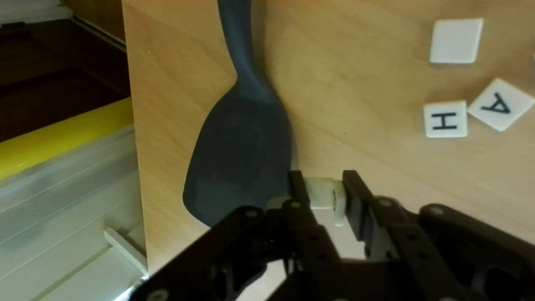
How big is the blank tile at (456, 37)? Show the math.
Actual size ~ 1.9 cm
Opposite edges: (456, 19), (456, 63)
Size in the image = 63 - 19 = 44 px
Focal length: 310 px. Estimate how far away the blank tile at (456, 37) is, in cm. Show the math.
Distance = focal length * actual size / size in the image = 310 * 1.9 / 44 = 13.4 cm
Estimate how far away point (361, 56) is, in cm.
16.9
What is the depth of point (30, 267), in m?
0.724
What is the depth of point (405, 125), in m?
0.174
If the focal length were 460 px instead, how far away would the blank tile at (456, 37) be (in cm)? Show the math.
Distance = focal length * actual size / size in the image = 460 * 1.9 / 44 = 19.9 cm
